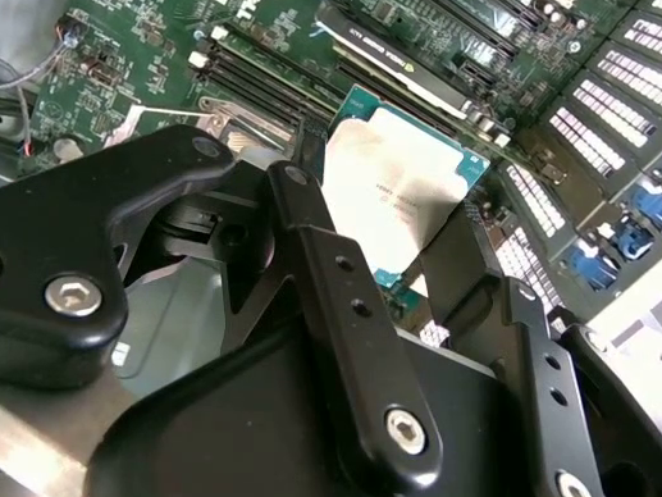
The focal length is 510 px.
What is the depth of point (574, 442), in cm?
7.8
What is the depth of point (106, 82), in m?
0.32
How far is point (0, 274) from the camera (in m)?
0.06
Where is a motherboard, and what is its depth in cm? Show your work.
Location: (200, 16)
Edges: (77, 45), (598, 45)
Size in the image = 598 − 77 = 521 px
True size ≈ 32.0 cm
Depth = focal length × true size / size in the image = 510 × 32.0 / 521 = 31.3 cm
